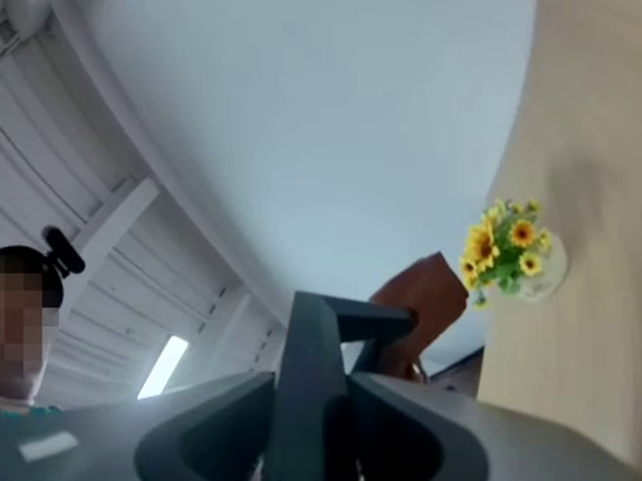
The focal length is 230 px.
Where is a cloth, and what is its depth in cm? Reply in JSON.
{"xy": [420, 302], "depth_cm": 18.5}
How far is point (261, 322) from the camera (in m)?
3.725
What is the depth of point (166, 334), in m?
2.068
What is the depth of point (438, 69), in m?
0.501
